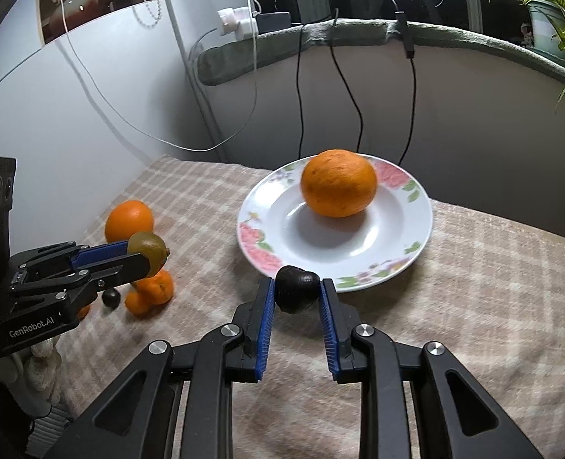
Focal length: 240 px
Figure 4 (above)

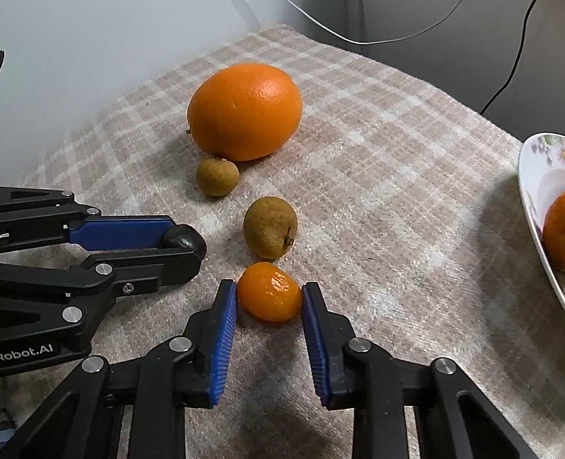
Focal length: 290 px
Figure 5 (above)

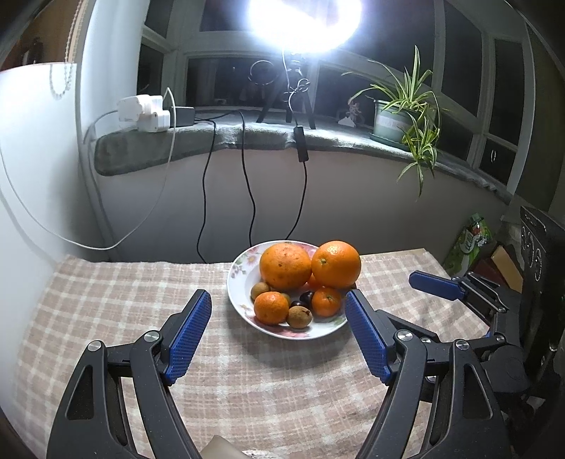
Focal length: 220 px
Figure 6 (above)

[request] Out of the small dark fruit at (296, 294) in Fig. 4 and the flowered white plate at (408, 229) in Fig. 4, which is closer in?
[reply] The small dark fruit
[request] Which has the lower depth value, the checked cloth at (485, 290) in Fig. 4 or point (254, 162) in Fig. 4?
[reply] The checked cloth at (485, 290) in Fig. 4
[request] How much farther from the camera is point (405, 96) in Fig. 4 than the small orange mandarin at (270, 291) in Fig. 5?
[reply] 15.4 centimetres
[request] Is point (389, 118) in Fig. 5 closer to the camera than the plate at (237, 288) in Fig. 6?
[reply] Yes
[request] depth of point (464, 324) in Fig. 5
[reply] 11.5 centimetres
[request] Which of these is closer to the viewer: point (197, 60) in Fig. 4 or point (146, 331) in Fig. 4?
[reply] Point (146, 331) in Fig. 4
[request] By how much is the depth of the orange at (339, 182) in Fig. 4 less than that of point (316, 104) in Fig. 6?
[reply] 79.1 centimetres
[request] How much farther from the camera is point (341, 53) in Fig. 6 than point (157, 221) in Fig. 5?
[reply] 65.6 centimetres
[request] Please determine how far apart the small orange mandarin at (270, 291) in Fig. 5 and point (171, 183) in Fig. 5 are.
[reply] 11.5 centimetres
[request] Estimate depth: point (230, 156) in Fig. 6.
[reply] 37.9 centimetres
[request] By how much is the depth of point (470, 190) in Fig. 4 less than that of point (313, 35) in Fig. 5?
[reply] 10.4 centimetres
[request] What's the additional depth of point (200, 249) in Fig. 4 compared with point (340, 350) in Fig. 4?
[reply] 18.0 centimetres
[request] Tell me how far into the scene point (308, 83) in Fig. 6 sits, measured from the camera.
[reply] 36.4 centimetres
